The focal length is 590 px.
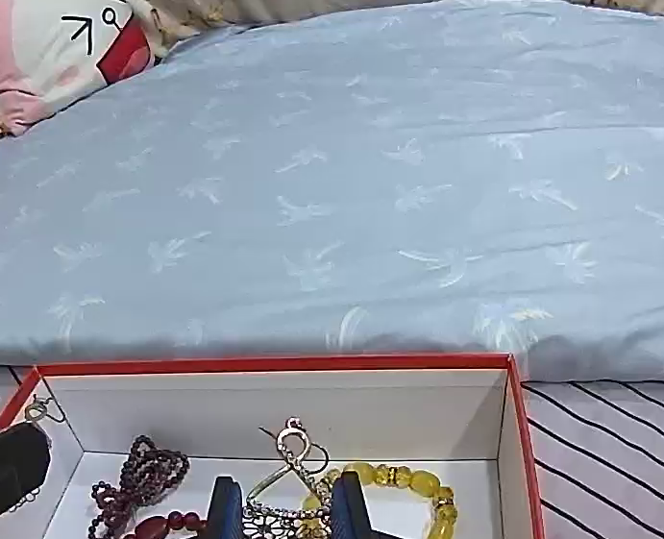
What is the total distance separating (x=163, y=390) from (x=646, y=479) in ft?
0.763

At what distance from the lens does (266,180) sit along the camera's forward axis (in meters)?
0.482

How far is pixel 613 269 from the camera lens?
0.328 meters

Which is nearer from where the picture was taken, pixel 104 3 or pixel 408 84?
pixel 408 84

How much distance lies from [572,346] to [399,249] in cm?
12.7

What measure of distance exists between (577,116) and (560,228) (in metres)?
0.238

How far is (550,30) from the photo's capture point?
82.1 centimetres

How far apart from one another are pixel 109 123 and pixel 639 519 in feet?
2.285

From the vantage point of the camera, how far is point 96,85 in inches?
33.84

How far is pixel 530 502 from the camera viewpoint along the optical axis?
17.7cm

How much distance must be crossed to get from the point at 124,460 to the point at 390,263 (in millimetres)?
190

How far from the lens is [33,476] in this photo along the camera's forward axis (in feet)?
0.459

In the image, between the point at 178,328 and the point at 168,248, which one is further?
the point at 168,248

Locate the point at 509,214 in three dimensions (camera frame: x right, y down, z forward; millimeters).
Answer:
(121, -39, 393)

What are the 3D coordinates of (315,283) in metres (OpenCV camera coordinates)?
(-0.009, 0.008, 0.349)

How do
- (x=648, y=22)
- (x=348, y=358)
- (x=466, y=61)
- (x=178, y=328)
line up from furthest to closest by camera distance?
(x=648, y=22), (x=466, y=61), (x=178, y=328), (x=348, y=358)

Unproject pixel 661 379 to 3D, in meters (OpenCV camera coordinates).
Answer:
(0.177, 0.053, 0.280)

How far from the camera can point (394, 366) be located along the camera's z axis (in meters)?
0.244

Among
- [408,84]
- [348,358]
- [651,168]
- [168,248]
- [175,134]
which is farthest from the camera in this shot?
[408,84]

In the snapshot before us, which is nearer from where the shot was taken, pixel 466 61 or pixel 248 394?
pixel 248 394

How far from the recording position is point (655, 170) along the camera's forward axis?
43.9 cm

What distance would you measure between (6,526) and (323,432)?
0.520 feet

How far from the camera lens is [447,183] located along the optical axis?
1.446ft
